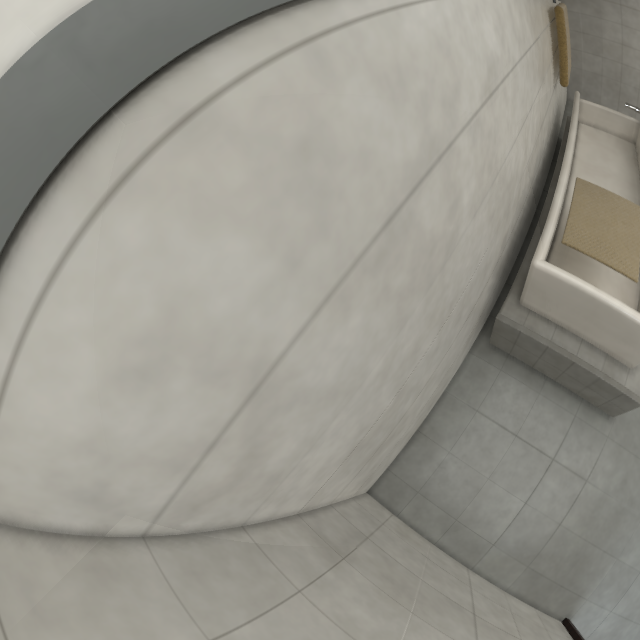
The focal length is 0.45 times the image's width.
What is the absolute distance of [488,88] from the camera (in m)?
0.486

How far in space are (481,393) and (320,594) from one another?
1.463 metres

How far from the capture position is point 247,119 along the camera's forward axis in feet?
0.702

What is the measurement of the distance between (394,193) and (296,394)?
14.39 inches

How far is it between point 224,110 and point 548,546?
7.039 ft

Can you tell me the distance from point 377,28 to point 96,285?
439 mm

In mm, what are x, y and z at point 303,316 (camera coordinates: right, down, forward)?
(-23, -5, 397)

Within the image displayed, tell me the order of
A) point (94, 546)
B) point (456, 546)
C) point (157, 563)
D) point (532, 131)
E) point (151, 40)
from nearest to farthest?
point (151, 40)
point (94, 546)
point (157, 563)
point (532, 131)
point (456, 546)

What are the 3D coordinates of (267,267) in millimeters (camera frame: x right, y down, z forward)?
(-59, -59, 315)

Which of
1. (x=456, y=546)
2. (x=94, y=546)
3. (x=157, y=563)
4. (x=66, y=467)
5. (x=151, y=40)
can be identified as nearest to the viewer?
(x=151, y=40)

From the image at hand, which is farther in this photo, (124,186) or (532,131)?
(532,131)

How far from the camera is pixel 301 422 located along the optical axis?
53.2 cm

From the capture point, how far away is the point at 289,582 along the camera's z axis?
0.470m

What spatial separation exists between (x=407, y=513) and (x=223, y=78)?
75.10 inches

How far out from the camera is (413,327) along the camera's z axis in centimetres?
72.1

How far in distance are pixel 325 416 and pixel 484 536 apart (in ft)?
4.847

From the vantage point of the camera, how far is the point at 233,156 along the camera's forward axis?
0.739 ft

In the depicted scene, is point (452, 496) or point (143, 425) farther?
point (452, 496)

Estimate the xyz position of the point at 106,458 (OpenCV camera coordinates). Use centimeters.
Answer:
(-25.8, 16.7, 25.3)

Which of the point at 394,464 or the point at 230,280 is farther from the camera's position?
the point at 394,464

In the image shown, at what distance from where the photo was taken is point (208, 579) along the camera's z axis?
35.3 cm

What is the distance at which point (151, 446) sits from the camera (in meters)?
0.299

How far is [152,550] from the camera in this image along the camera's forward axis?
333 millimetres
